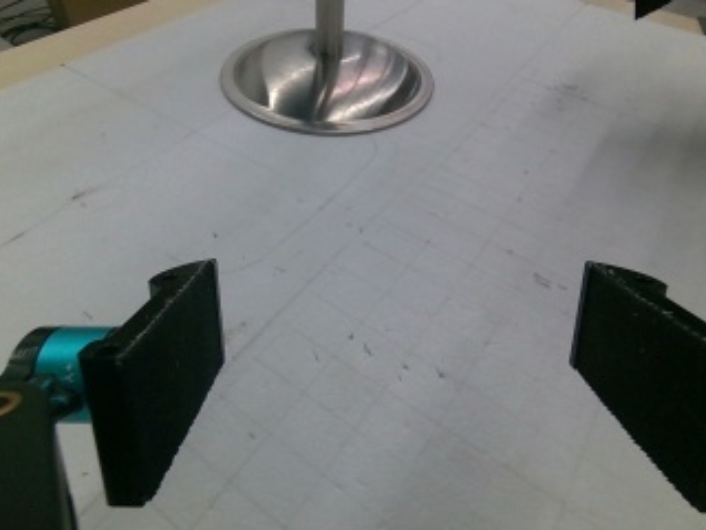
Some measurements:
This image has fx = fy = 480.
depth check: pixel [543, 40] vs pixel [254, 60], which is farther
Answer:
pixel [543, 40]
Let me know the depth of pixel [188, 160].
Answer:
~26.9 cm
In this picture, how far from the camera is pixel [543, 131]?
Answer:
~31.2 cm
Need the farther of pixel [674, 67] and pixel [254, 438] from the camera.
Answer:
pixel [674, 67]
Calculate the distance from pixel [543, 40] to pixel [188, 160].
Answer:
~32.0 cm
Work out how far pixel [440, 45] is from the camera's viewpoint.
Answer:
~38.8 cm
